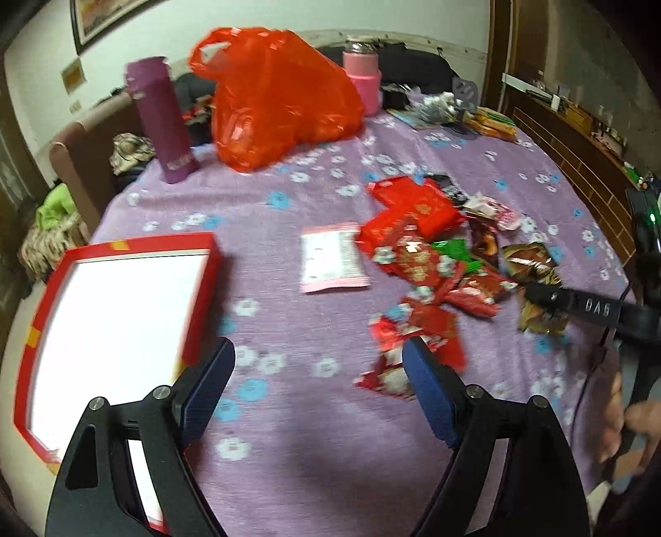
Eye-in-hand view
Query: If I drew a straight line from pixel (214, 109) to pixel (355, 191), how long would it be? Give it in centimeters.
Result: 31 centimeters
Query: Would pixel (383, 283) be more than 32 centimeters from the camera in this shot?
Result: No
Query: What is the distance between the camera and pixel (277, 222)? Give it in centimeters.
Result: 27 centimeters
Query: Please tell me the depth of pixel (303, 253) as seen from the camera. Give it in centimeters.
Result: 24 centimeters
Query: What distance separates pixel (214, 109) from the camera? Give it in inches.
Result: 14 inches
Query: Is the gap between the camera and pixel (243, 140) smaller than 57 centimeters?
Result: Yes
